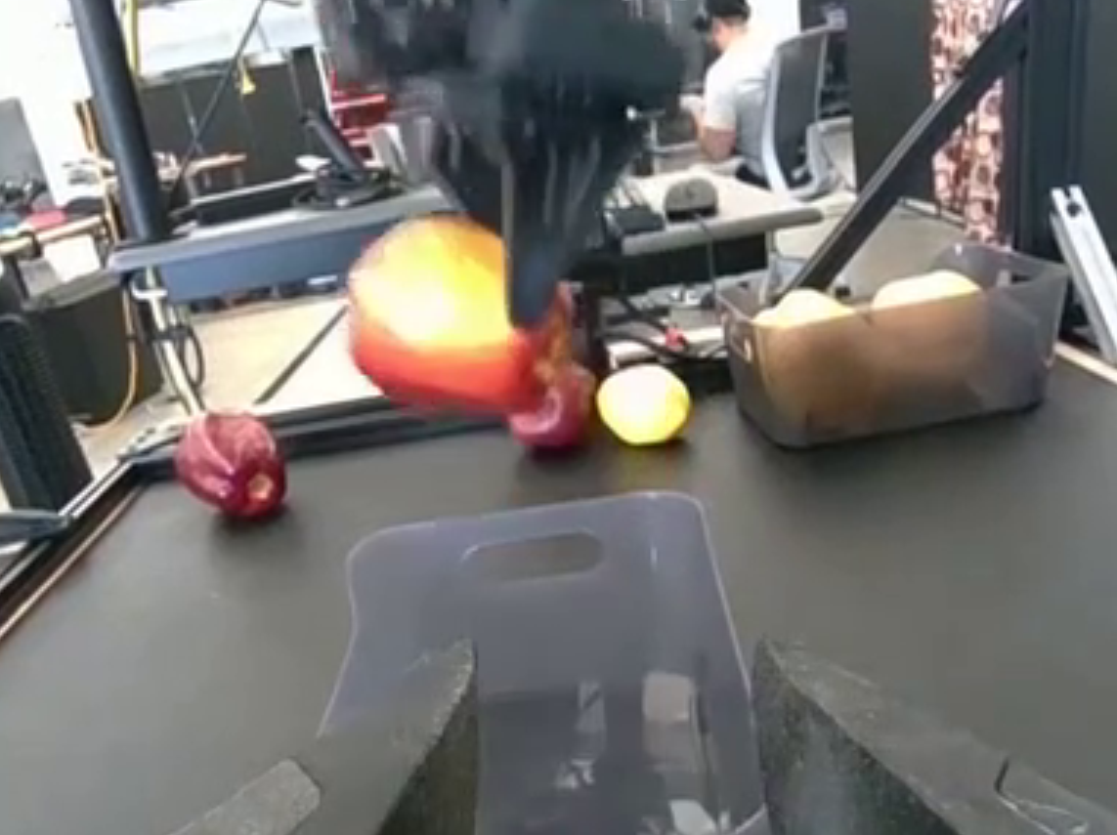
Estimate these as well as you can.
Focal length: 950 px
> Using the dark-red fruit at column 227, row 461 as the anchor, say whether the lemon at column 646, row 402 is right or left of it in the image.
right
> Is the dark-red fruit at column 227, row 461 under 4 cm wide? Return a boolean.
false
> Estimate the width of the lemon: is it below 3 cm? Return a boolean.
false
